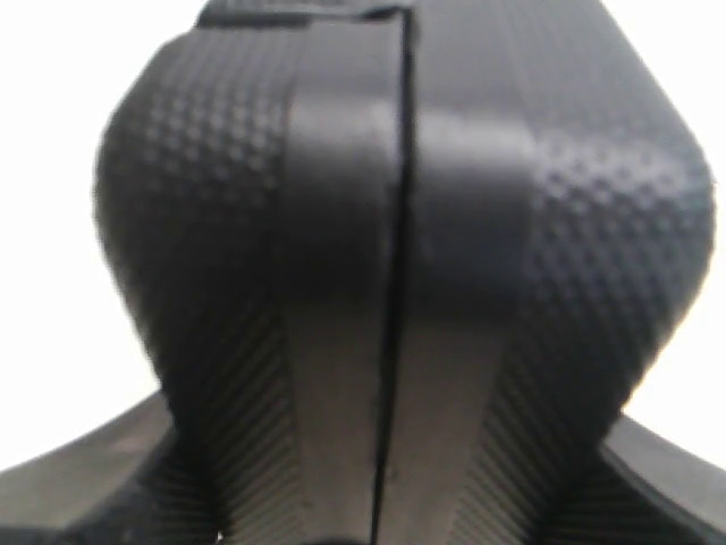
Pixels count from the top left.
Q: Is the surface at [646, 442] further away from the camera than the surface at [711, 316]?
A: No
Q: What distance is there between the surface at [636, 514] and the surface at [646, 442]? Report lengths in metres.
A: 0.015 meters
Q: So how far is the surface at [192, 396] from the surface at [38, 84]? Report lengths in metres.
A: 0.386 meters
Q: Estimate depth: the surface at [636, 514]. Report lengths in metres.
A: 0.062 meters
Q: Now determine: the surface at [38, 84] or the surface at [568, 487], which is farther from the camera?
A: The surface at [38, 84]
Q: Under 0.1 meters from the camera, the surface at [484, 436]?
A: Yes
